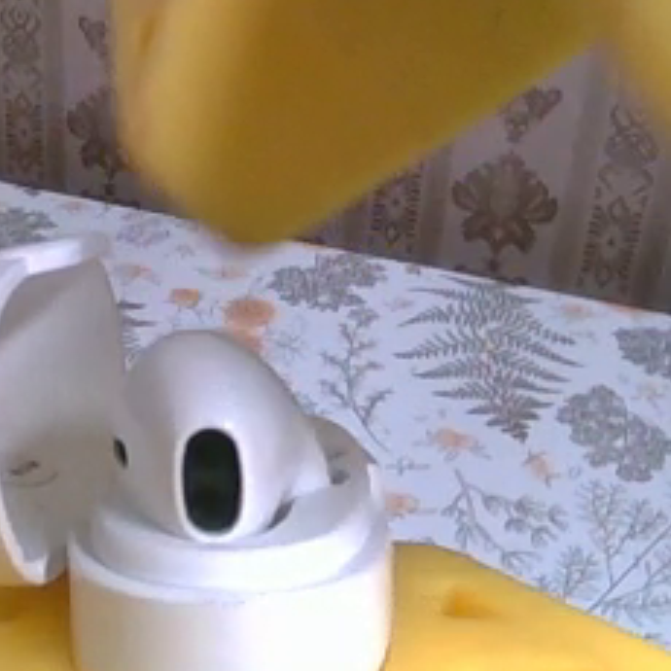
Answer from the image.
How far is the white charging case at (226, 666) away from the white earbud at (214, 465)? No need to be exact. 1 centimetre
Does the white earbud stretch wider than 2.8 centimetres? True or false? False
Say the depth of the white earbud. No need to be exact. 7 centimetres
